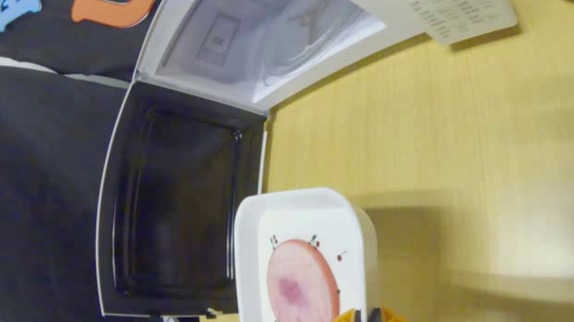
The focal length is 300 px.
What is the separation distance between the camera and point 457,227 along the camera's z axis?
0.199 m

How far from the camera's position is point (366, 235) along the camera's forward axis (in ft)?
0.436

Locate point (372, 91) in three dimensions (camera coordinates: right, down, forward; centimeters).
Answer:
(9.5, -9.3, 32.3)

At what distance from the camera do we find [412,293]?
0.710 feet

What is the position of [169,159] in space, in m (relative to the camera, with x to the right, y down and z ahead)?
(-0.180, -0.007, 0.422)

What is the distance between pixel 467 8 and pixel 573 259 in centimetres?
22.8

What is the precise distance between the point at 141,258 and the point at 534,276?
440 millimetres

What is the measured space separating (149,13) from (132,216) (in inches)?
24.27

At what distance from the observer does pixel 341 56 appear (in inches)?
12.86

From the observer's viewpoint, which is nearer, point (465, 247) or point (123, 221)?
point (465, 247)

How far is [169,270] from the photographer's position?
0.369 m

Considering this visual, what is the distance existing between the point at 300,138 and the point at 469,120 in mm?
253

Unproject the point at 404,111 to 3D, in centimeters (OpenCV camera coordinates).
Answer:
(11.5, -5.9, 27.5)

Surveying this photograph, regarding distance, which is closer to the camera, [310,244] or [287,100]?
[310,244]

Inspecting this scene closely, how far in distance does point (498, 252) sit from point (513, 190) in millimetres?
54

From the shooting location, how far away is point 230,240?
428mm

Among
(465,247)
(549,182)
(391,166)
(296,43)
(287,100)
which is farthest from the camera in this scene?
(287,100)

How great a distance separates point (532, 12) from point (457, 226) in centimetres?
24.4

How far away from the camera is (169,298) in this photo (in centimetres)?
34.9

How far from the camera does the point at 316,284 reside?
168mm

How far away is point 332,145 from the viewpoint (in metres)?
0.360

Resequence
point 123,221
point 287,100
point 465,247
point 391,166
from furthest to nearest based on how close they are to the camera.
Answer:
point 287,100 → point 123,221 → point 391,166 → point 465,247

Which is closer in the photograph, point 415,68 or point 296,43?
point 415,68
